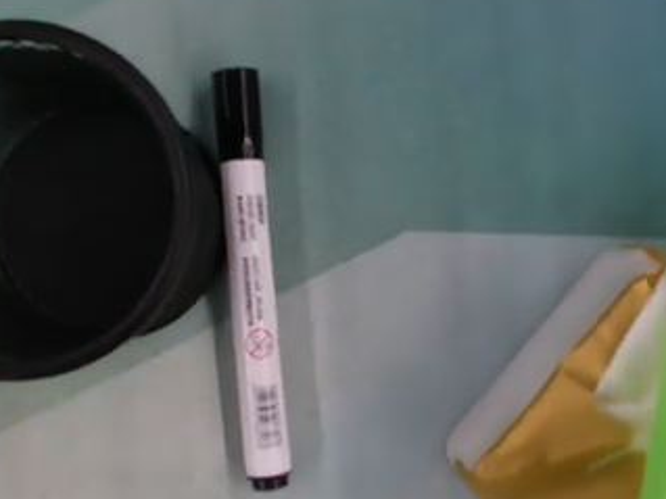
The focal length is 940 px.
Along the camera's viewing axis, pixel (583, 199) is 0.330m out.
The straight-line distance between pixel (583, 199) and pixel (374, 414) is 0.104m.
Pixel (207, 372) lies at roughly 0.330m from the camera.
Between pixel (207, 372) and pixel (477, 153), the distance is 0.122m.
The camera sees pixel (109, 435) at a depth of 0.330m.
Seen from the camera, pixel (374, 414) lies at a depth of 0.329m.
The real-world distance between pixel (378, 113) and pixel (153, 489) is approximately 0.154m.
The camera is separated from pixel (477, 153) by 0.330m.
